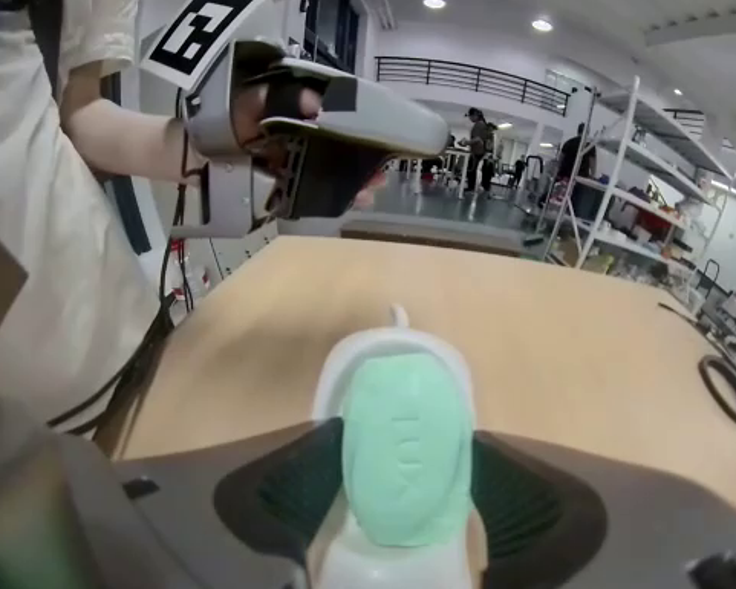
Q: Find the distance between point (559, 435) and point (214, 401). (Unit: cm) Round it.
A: 31cm.
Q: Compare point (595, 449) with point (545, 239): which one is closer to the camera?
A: Point (595, 449).
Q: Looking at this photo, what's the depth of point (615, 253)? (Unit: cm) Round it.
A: 177cm.
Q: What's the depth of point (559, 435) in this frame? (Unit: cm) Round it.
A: 14cm.
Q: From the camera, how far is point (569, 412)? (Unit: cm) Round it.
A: 15cm.
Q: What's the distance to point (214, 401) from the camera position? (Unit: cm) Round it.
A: 19cm.
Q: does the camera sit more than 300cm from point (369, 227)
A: No.
